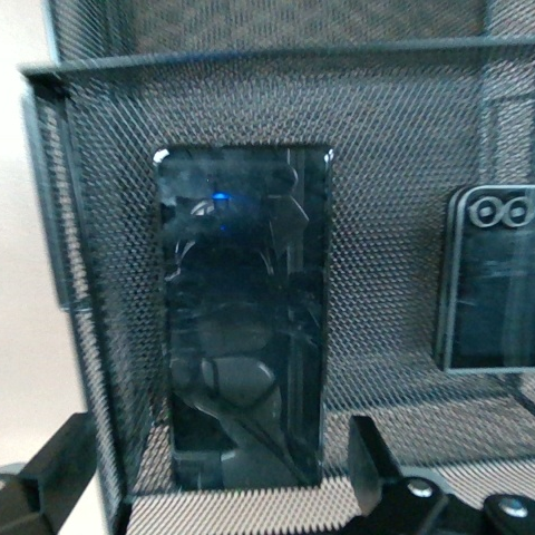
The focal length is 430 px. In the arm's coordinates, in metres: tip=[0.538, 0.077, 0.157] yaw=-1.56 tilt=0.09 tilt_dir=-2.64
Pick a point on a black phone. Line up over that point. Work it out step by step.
Black phone: at (523, 307)
Where the gripper would land: (227, 394)
Offset right in the image ≈ 0.127 m
Offset up in the image ≈ 0.039 m
Image right, in the arm's axes = (cos(yaw), sin(yaw)) = (cos(-1.56), sin(-1.56)) = (0.011, -1.000)
Image up, in the arm's axes = (-sin(yaw), cos(yaw)) = (1.000, 0.011)
Move = offset right * image right + offset up * image up = 0.127 * (0.011, -1.000) + 0.039 * (1.000, 0.011) = (0.040, -0.127) m
New position = tip + move = (0.538, 0.077) + (0.040, -0.127) = (0.578, -0.050) m
Length of the move = sqrt(0.040^2 + (-0.127)^2) = 0.133 m
Lined up to begin with (within 0.02 m)? 0.133 >= 0.02, so no
